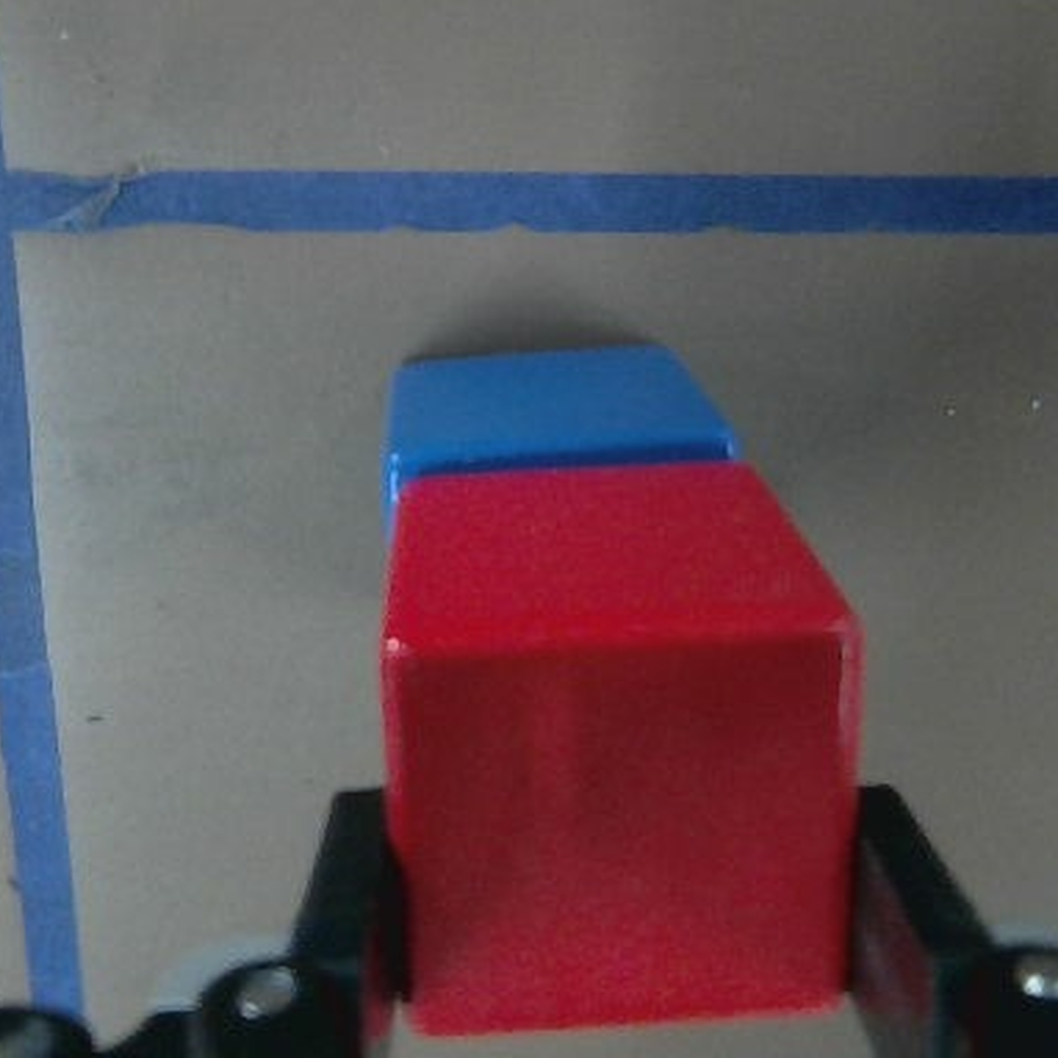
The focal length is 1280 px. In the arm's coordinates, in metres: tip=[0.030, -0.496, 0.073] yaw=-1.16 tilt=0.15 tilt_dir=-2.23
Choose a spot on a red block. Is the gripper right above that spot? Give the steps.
Red block: at (610, 782)
Where the gripper would land: (615, 865)
Offset right in the image ≈ -0.004 m
Offset up in the image ≈ 0.024 m
Image right, in the arm's axes = (cos(yaw), sin(yaw)) = (cos(-1.16), sin(-1.16)) = (0.399, -0.917)
Image up, in the arm's axes = (-sin(yaw), cos(yaw)) = (0.917, 0.399)
Move = offset right × image right + offset up × image up = -0.004 × (0.399, -0.917) + 0.024 × (0.917, 0.399) = (0.020, 0.013) m
New position = tip + move = (0.030, -0.496) + (0.020, 0.013) = (0.050, -0.483) m
Length of the move = √(0.020² + 0.013²) = 0.024 m
Lined up (within 0.02 m)? 0.024 ≥ 0.02, so no
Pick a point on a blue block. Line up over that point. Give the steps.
Blue block: at (555, 416)
Where the gripper would land: (615, 865)
Offset right in the image ≈ -0.002 m
Offset up in the image ≈ 0.047 m
Image right, in the arm's axes = (cos(yaw), sin(yaw)) = (cos(-1.16), sin(-1.16)) = (0.399, -0.917)
Image up, in the arm's axes = (-sin(yaw), cos(yaw)) = (0.917, 0.399)
Move = offset right × image right + offset up × image up = -0.002 × (0.399, -0.917) + 0.047 × (0.917, 0.399) = (0.042, 0.021) m
New position = tip + move = (0.030, -0.496) + (0.042, 0.021) = (0.072, -0.475) m
Length of the move = √(0.042² + 0.021²) = 0.047 m
Lined up before moving (within 0.02 m)? 0.047 ≥ 0.02, so no
